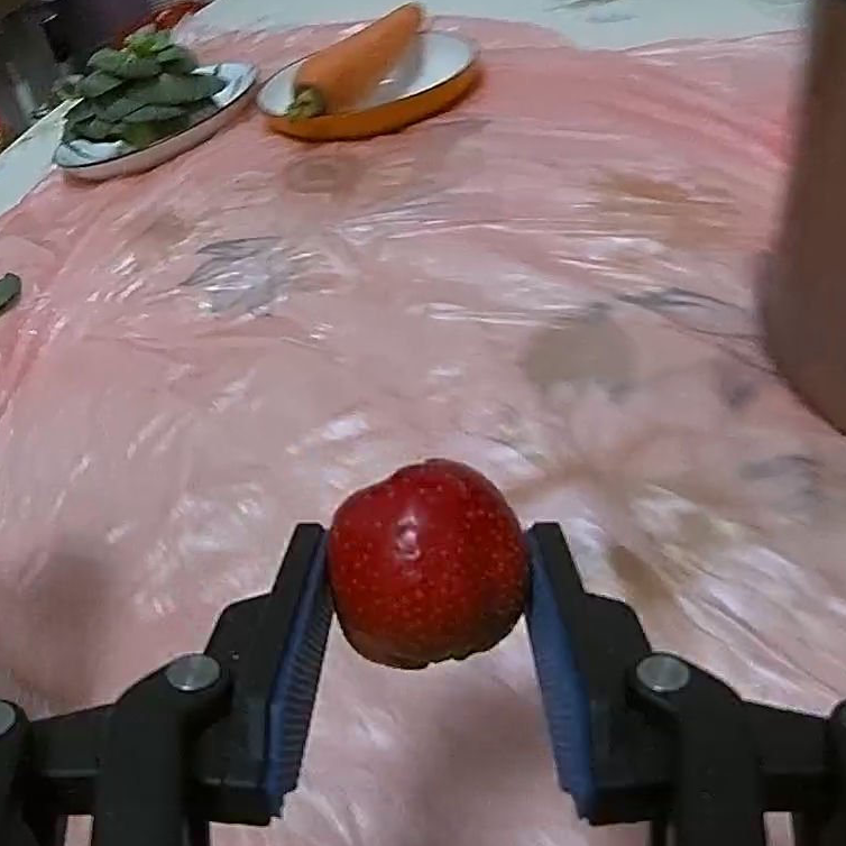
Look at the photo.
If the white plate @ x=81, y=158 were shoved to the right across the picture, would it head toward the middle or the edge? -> The middle
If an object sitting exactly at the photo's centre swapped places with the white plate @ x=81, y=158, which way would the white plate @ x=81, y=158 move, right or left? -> Right
